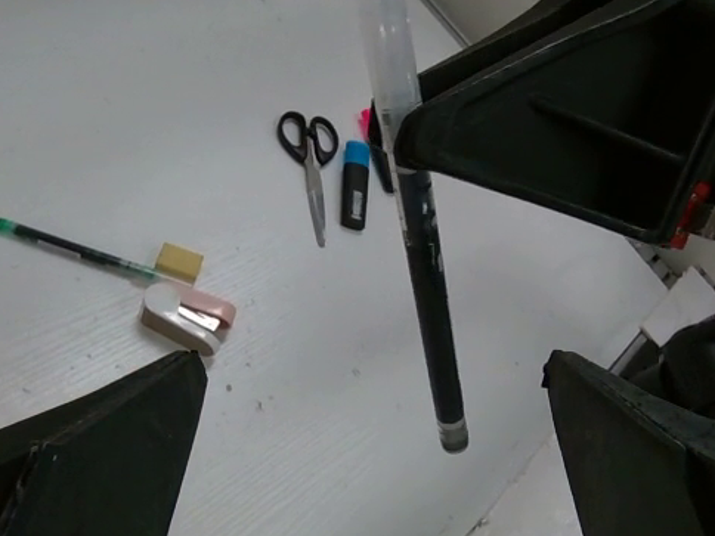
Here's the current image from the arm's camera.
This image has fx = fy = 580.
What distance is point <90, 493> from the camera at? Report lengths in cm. 9.8 centimeters.
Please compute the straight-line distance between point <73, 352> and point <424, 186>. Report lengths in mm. 348 millimeters.
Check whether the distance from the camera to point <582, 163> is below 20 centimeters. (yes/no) Yes.
